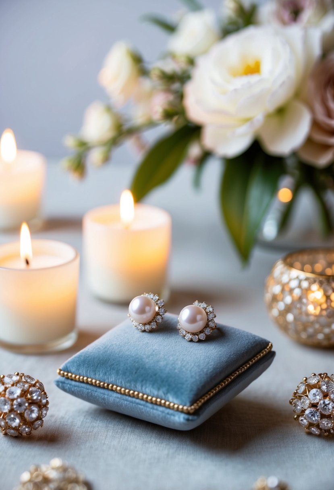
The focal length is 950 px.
[request] Estimate the camera's range to the pair of pearl earrings. Tell me briefly.
[reply] Depth: 381 mm.
[request] How far does the pair of pearl earrings extend at its longest? Tell me briefly.
[reply] I make the pair of pearl earrings about 36 mm.
[request] What's the rhinestone halo setting located at (206,328)'s width? Tell me briefly.
[reply] I'd estimate 14 mm.
[request] How far are the rhinestone halo setting located at (206,328) and the pair of pearl earrings located at (187,318) from each other? Tell me briefly.
[reply] It comes to 10 mm.
